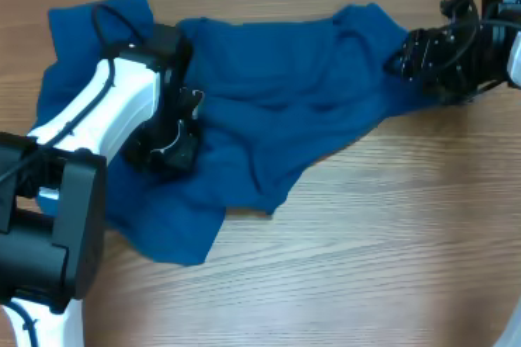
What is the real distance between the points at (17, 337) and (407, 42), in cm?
60.0
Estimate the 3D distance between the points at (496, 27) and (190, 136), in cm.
39.4
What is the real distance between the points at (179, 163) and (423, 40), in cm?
35.8
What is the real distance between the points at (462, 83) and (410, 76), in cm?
6.7
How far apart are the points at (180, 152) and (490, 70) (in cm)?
39.8
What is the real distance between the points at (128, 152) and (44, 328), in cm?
32.3
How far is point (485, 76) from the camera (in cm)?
78.6
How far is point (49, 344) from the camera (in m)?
0.576
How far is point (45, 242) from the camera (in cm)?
51.0
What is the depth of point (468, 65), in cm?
79.4
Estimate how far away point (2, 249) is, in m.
0.510
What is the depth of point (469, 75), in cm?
80.1
